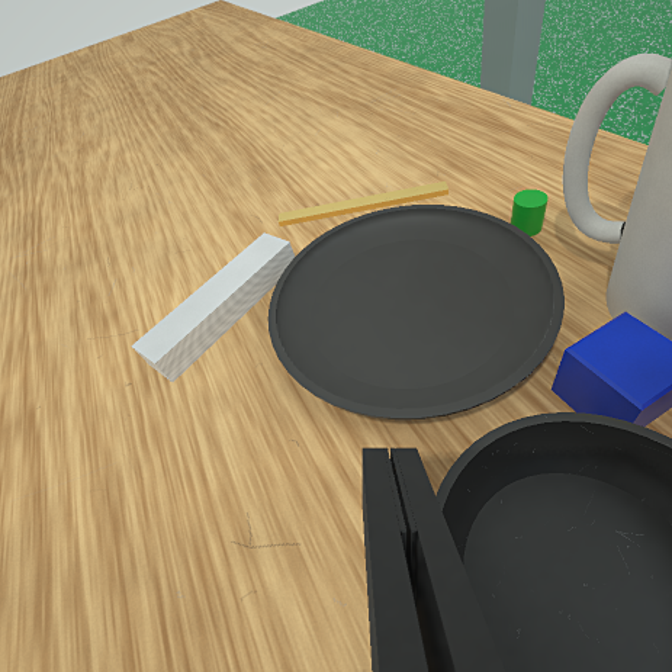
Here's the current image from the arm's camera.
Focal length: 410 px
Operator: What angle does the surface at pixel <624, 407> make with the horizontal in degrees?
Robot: 89
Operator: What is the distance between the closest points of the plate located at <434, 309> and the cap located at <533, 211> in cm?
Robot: 1.0
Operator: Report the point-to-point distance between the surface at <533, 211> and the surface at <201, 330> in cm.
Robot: 19.1
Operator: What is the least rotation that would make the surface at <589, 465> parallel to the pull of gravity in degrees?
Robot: 35
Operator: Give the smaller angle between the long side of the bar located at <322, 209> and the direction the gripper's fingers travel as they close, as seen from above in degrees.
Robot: 2
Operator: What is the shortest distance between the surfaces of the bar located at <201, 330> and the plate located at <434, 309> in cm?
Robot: 0.9
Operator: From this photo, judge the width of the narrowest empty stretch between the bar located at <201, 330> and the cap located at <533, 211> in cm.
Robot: 13.1
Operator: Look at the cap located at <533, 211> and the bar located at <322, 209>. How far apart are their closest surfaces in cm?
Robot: 5.1
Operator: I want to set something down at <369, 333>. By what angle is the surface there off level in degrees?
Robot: 0
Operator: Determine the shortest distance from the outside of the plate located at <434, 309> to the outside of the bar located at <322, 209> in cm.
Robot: 2.6
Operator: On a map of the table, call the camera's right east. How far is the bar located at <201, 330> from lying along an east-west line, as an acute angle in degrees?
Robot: 52
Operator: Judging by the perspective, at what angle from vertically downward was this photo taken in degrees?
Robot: 41
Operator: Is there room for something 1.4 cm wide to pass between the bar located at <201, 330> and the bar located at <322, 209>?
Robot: Yes
